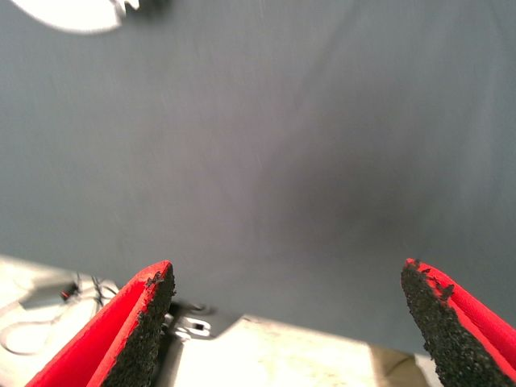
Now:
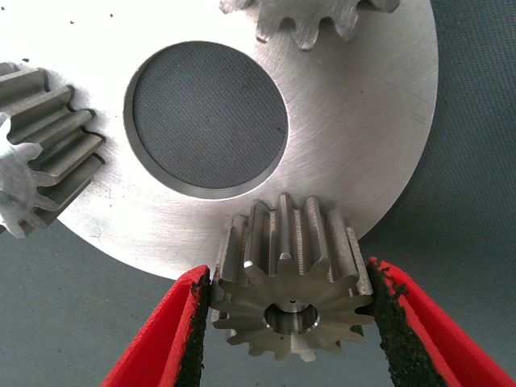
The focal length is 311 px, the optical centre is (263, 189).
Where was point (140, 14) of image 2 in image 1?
out of view
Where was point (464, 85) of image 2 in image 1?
out of view
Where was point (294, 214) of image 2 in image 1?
out of view
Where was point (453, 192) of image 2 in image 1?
out of view
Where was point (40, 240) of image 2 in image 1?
out of view
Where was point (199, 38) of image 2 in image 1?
out of view
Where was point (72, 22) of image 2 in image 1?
out of view
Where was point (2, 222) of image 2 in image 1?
out of view
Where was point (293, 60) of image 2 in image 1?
out of view
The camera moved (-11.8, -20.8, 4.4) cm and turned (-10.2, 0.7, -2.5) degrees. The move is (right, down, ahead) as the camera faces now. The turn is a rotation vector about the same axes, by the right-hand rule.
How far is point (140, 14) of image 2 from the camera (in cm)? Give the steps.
Same point in image 1: out of view, so can't triangulate
Depth ≈ 8.1 cm
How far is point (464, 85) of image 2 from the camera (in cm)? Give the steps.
Same point in image 1: out of view, so can't triangulate
Depth ≈ 9.4 cm
